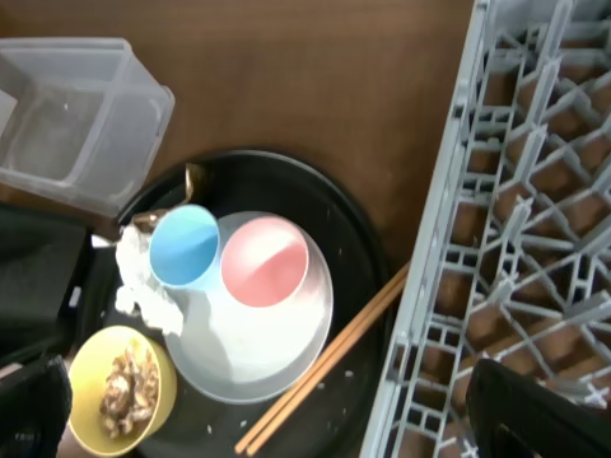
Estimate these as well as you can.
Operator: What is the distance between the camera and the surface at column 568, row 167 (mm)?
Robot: 366 mm or so.
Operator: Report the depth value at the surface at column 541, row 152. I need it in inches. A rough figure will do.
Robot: The surface at column 541, row 152 sits about 15 in away.
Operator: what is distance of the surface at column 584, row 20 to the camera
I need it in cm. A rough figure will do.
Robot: 40 cm.
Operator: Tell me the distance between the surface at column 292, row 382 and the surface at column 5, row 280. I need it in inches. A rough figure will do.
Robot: About 18 in apart.
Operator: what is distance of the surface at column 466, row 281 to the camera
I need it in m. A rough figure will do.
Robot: Close to 0.36 m.
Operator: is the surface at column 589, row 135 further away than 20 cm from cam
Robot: Yes
